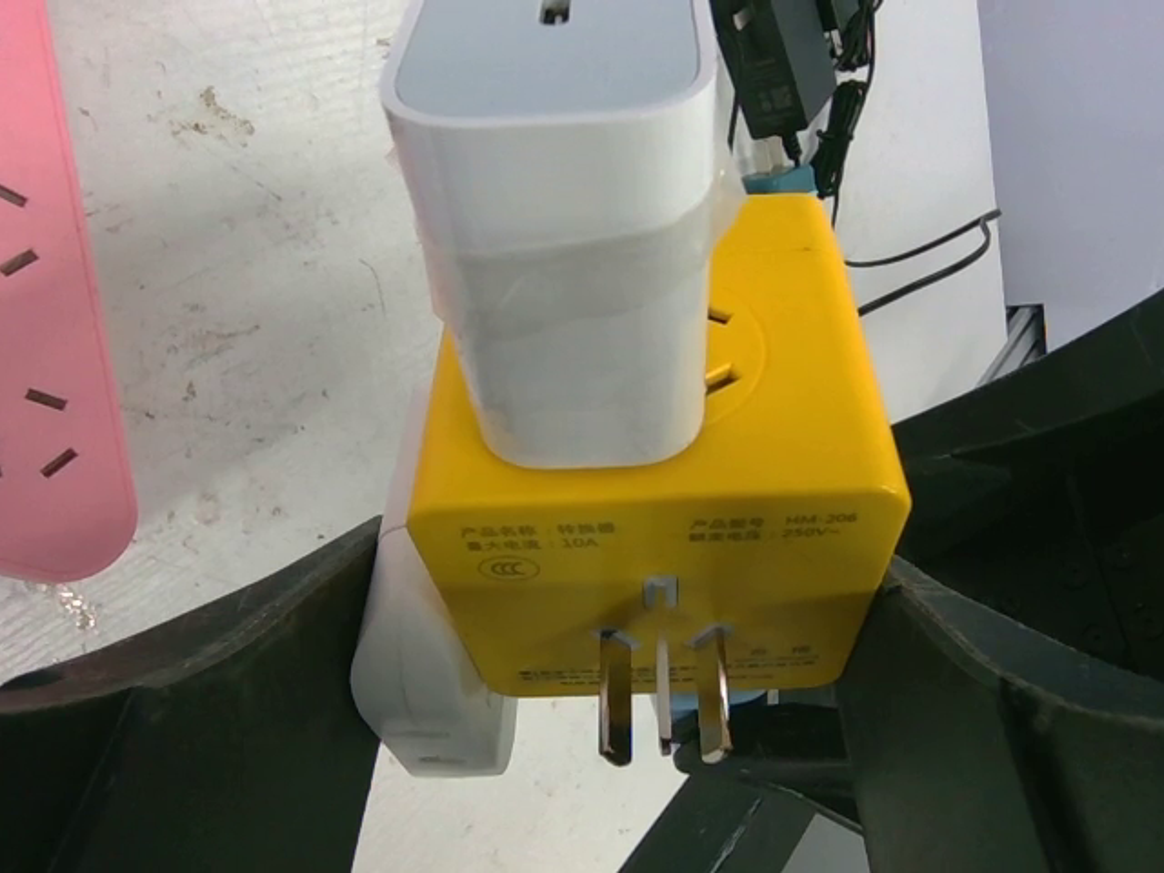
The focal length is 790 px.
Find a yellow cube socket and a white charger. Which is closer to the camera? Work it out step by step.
Yellow cube socket: pixel (724, 544), depth ≈ 10.1 cm
White charger: pixel (548, 95), depth ≈ 6.8 cm
Comparison: 6.8 < 10.1
Answer: white charger
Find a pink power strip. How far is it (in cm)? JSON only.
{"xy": [2, 453], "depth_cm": 15.8}
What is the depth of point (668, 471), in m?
0.096
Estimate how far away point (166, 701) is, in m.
0.072
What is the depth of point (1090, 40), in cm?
62.4
